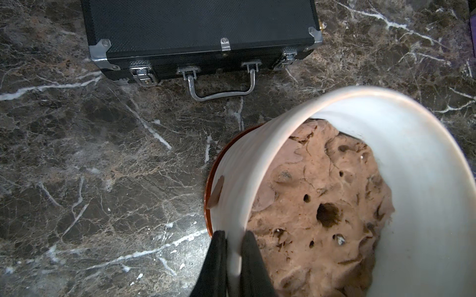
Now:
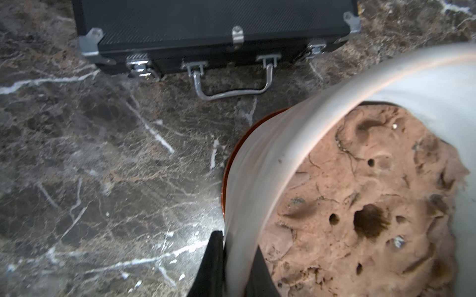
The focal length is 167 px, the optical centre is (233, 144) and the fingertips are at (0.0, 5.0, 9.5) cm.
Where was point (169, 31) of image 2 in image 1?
[167, 41]
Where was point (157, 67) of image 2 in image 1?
[155, 73]
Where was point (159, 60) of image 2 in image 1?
[158, 66]
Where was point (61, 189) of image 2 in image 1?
[63, 188]
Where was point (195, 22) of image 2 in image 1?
[189, 34]
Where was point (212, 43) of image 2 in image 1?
[204, 51]
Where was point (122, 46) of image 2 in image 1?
[128, 54]
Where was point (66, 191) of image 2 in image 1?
[68, 189]
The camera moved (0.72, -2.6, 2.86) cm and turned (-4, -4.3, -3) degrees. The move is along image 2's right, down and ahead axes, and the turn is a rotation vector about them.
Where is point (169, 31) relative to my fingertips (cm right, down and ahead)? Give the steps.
Match in image 1: (167, 41)
Lens distortion: small
With the camera's turn undone = (167, 41) rotated by (4, 4.3, 3) degrees = (184, 24)
Shift in x = 184 - 169 = 15 px
Pixels from centre = 184 - 233 = -49 px
Depth = (focal length · move right - pixels from centre · move ahead) / shift = (167 · 0.72 - (-49) · 2.86) / 15 = (120.24 - (-140.14)) / 15 = 260.38 / 15 = 17.4 cm
Right of the camera ≈ -6.6 cm
Down from the camera ≈ -11.0 cm
Offset = (right, down, depth) - fingertips = (-6.6, -11.0, 17.4) - (0.0, 5.0, 9.5) = (-6.6, -16.0, 7.9) cm
If I closed now, would that point be between the fingertips? no
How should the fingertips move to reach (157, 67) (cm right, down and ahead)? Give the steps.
Match in image 1: (155, 73)
Lens distortion: small
With the camera's turn undone = (155, 73) rotated by (4, 4.3, 3) degrees = (172, 58)
Shift in x = 172 - 157 = 15 px
Pixels from centre = 172 - 233 = -61 px
Depth = (focal length · move right - pixels from centre · move ahead) / shift = (167 · 0.72 - (-61) · 2.86) / 15 = (120.24 - (-174.46)) / 15 = 294.7 / 15 = 19.6 cm
Right of the camera ≈ -9.0 cm
Down from the camera ≈ -8.4 cm
Offset = (right, down, depth) - fingertips = (-9.0, -8.4, 19.6) - (0.0, 5.0, 9.5) = (-9.0, -13.4, 10.1) cm
If I closed now, would that point be between the fingertips? no
